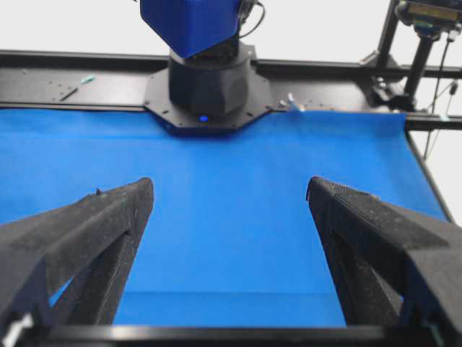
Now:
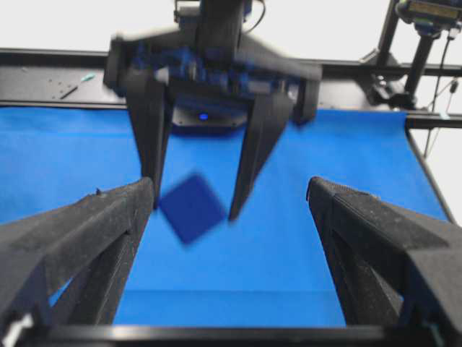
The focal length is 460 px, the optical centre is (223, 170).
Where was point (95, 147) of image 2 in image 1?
[95, 148]
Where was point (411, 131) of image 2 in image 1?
[410, 132]
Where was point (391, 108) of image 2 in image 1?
[391, 110]
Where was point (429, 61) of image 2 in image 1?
[428, 63]
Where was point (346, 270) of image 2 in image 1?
on the gripper
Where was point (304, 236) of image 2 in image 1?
[303, 237]
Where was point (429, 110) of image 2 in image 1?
[429, 112]
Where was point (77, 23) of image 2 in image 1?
[78, 25]
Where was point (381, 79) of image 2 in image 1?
[381, 81]
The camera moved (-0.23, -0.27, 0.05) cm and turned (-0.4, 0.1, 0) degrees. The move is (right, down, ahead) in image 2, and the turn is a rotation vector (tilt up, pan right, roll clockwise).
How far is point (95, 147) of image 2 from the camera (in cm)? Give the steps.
Same point in image 1: (95, 148)
Lens distortion: small
With the camera's turn undone = (95, 148) rotated by (0.4, -0.1, 0) degrees = (94, 145)
Shift in y = 145 - 147 = -2 px, too small to triangulate
Depth ≈ 65.6 cm
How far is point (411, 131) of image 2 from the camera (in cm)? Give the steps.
Same point in image 1: (410, 132)
Lens distortion: small
With the camera's turn undone = (410, 132) rotated by (0.4, -0.1, 0) degrees = (409, 129)
Shift in x = 409 - 411 = -2 px, too small to triangulate
Depth ≈ 72.9 cm
